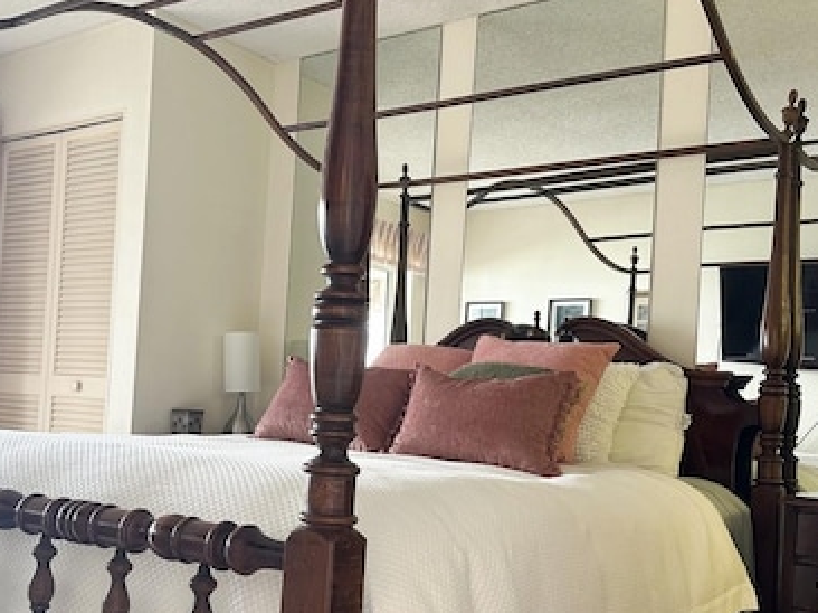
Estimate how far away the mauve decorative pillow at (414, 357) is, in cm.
360.0
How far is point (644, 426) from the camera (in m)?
3.107
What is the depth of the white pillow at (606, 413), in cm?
310.5
